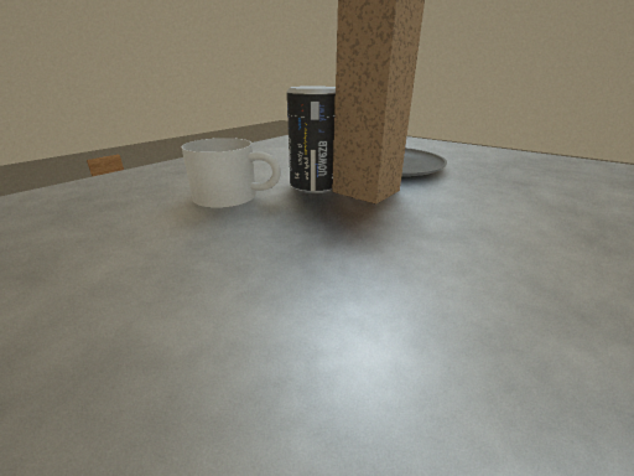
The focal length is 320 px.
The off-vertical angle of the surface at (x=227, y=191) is 1 degree.
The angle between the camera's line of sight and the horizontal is 28 degrees.
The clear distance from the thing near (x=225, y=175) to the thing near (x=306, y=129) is 3 cm.
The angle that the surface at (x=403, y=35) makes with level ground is 90 degrees.
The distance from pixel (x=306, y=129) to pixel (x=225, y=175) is 11 cm.
